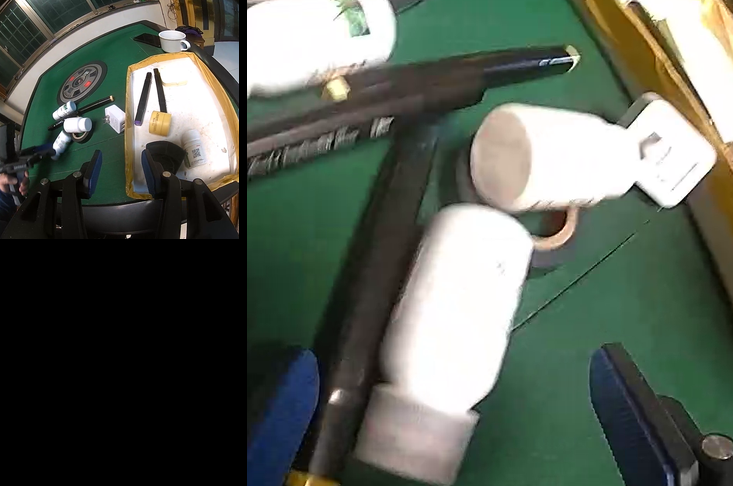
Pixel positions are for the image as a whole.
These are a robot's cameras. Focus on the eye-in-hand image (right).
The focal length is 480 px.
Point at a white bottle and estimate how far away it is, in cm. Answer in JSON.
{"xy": [447, 330], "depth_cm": 12.5}
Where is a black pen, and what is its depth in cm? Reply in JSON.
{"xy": [370, 288], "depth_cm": 13.7}
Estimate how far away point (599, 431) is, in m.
0.172
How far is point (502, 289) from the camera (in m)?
0.136
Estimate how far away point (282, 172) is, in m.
0.156
